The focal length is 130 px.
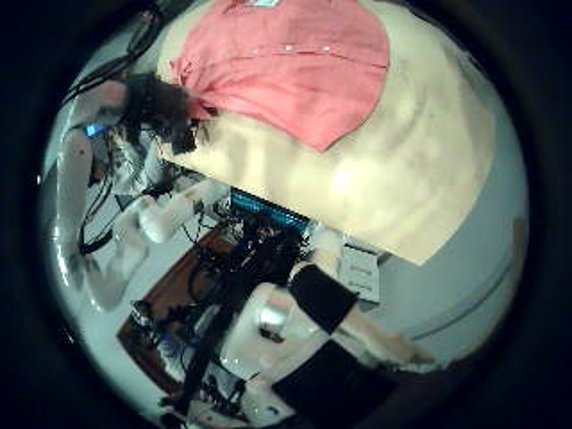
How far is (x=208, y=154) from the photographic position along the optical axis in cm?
39.3

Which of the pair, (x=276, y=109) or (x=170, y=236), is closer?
(x=276, y=109)

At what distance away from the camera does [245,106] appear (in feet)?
0.806

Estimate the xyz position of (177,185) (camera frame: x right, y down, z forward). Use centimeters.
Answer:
(-162.2, -40.7, 175.9)

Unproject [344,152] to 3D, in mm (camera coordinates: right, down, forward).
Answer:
(129, -120, 249)

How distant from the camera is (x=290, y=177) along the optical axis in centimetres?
33.1

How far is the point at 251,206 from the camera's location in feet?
1.668

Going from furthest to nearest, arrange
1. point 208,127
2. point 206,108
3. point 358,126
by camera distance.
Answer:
1. point 208,127
2. point 206,108
3. point 358,126

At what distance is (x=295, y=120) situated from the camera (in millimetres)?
246

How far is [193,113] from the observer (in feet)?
0.866

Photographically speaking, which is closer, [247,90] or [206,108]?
[247,90]

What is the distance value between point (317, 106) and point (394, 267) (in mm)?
1356

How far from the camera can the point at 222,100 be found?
0.831 ft

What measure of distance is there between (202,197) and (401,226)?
59.3 centimetres

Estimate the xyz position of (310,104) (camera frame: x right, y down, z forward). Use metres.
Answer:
(0.056, -0.209, 0.218)

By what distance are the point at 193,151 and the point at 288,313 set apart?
1.490ft

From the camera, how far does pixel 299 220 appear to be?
447 millimetres

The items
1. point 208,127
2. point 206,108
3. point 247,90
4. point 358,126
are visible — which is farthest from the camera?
point 208,127

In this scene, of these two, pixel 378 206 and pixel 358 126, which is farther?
pixel 378 206

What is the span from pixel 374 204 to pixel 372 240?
4.45 inches

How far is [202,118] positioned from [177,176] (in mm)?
300

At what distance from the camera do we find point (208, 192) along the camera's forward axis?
433mm

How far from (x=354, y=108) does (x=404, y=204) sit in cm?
23.6
